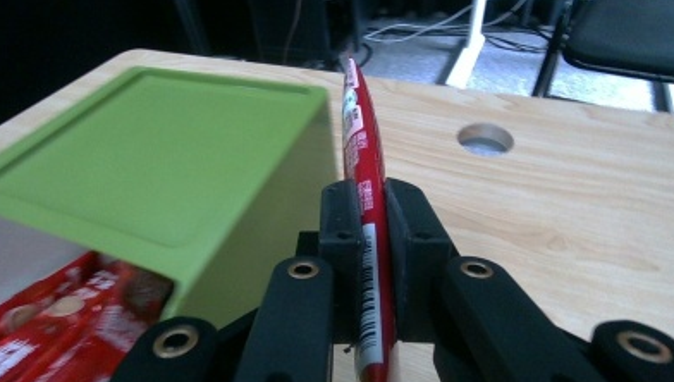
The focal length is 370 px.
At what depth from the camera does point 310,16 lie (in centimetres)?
150.0

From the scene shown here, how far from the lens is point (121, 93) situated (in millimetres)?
217

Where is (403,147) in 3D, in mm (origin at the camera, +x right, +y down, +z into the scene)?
(62, -41, 354)

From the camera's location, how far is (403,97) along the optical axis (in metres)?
0.42

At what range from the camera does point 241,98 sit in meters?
0.20

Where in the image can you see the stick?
(365, 203)

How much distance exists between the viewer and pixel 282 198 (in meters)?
0.16

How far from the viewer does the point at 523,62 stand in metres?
1.65

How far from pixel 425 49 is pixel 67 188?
188.4 centimetres

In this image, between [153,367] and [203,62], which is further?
[203,62]

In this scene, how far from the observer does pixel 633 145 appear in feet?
1.08

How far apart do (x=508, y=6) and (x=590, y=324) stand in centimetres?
204.8

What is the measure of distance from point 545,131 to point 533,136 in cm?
1.5

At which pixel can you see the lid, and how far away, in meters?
[148, 152], 0.173 meters

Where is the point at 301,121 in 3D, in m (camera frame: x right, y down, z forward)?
(-0.016, -0.032, 0.174)

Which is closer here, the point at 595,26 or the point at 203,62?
the point at 203,62

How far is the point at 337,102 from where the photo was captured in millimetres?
422

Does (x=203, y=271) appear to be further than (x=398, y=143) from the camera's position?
No

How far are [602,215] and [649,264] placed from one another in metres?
0.04
